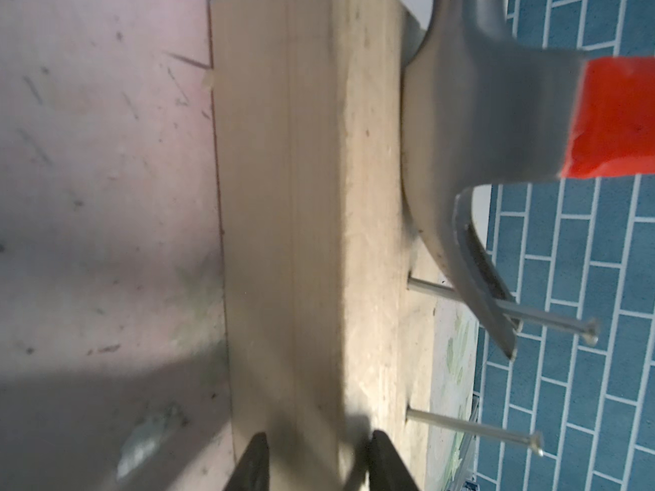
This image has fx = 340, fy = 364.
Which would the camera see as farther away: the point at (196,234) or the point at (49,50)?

The point at (196,234) is further away.

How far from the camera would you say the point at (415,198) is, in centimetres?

Looks like 9.5 cm.

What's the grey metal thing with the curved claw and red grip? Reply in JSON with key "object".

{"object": "hammer"}

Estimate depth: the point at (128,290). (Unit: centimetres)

Roughly 7.3 cm.

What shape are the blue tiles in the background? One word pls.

Rectangular

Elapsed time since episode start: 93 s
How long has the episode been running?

It's been running for 93 s.

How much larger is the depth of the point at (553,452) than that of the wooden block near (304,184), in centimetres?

50.7 cm, approximately.

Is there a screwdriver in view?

No, there's no screwdriver in view.

